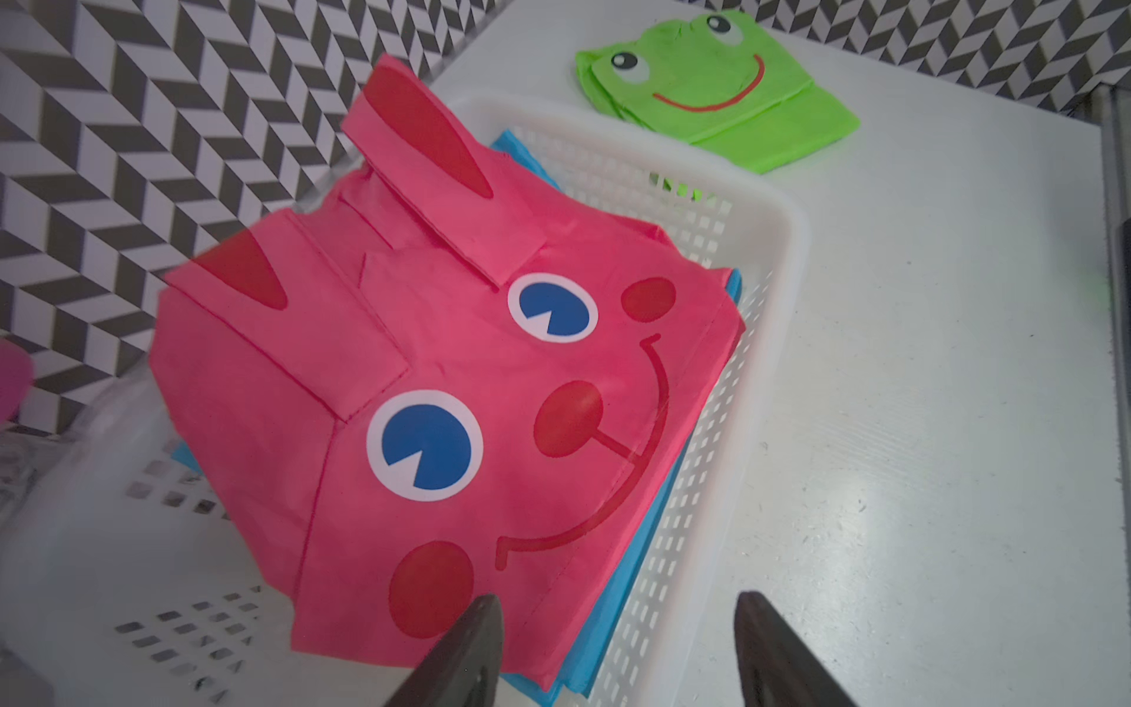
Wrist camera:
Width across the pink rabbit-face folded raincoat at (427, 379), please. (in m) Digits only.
0.225
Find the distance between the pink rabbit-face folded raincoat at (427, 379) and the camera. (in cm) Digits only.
19.1
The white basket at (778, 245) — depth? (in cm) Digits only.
23.7
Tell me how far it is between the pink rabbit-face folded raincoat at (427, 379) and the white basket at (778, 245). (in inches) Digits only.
8.3
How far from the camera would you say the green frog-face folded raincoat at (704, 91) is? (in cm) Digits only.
40.3
